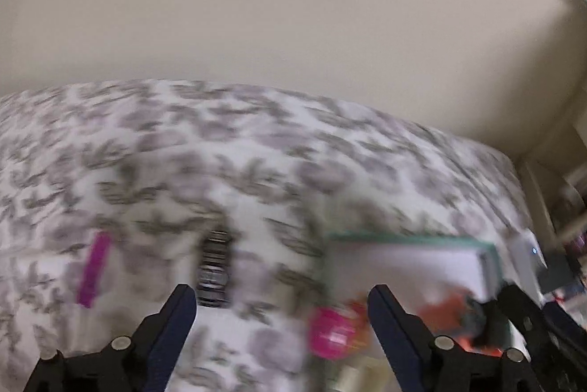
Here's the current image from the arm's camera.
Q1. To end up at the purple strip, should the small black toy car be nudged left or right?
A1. Left.

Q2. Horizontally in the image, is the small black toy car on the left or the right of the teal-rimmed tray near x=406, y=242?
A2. Left.

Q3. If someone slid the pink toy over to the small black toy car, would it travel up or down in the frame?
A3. Up.

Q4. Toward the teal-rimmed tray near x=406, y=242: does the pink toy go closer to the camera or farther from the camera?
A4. Farther.

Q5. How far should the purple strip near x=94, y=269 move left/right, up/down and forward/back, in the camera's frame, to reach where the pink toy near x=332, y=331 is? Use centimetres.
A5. Right: 21.8 cm, then down: 2.3 cm, then back: 5.6 cm.

